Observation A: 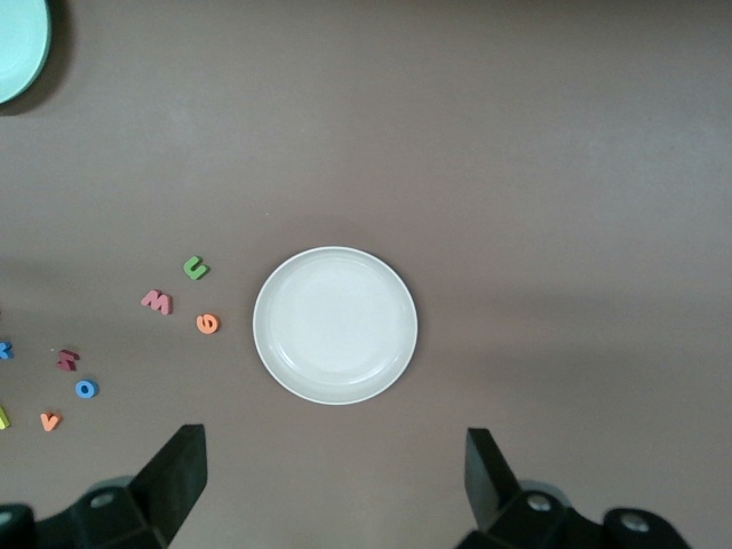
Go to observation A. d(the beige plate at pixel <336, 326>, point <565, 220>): 0.305 m
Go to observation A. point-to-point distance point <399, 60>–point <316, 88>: 0.101 m
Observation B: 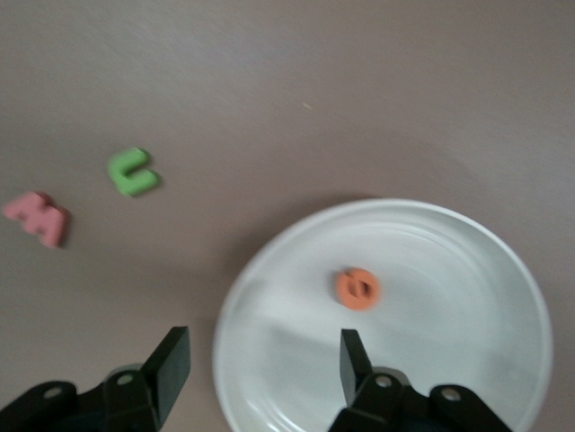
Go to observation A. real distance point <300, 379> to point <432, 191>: 0.286 m
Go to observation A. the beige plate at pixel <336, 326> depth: 0.554 m
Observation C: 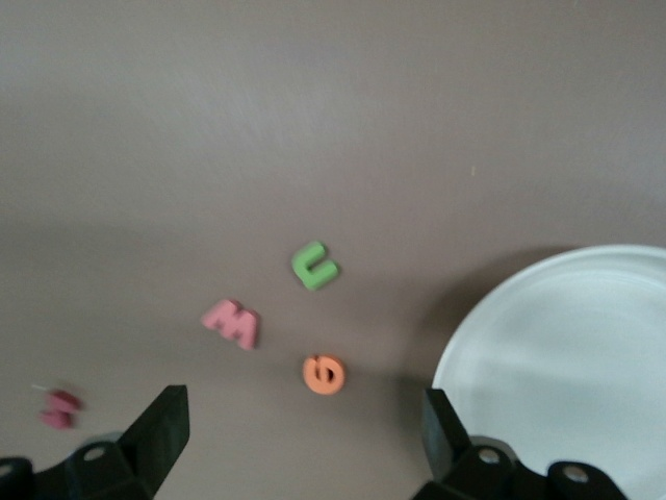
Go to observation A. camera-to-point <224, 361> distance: 0.574 m
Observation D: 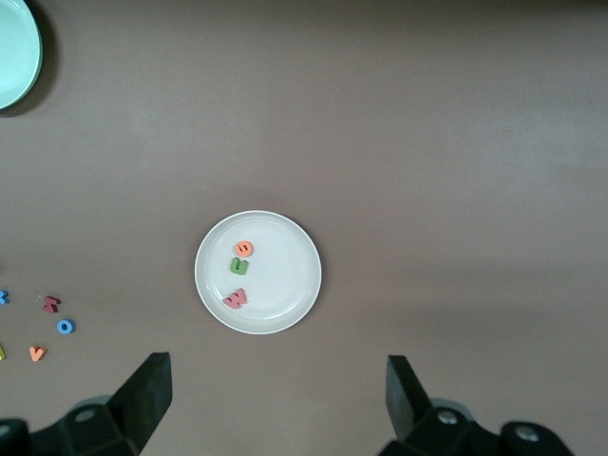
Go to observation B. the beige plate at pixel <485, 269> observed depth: 0.208 m
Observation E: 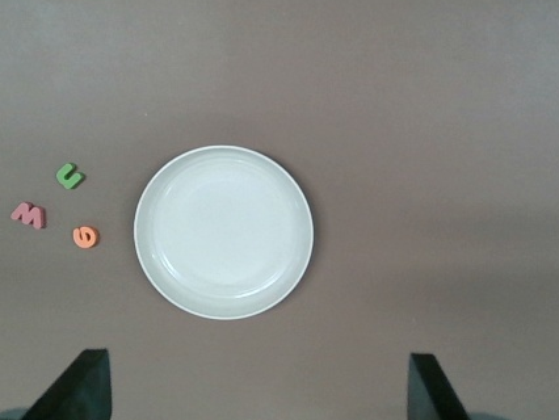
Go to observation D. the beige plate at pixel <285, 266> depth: 0.590 m
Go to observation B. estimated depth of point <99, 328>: 0.232 m
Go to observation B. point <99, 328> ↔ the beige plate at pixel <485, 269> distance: 0.251 m
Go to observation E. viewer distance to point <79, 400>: 0.133 m
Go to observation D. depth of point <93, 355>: 0.630 m
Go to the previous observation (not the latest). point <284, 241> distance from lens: 0.585 m
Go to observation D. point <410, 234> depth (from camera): 0.582 m
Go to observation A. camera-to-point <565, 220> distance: 0.525 m
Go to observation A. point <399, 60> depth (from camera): 0.501 m
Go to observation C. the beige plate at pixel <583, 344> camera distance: 0.243 m
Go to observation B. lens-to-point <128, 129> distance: 0.212 m
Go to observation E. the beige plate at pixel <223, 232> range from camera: 0.589 m
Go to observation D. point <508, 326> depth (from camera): 0.594 m
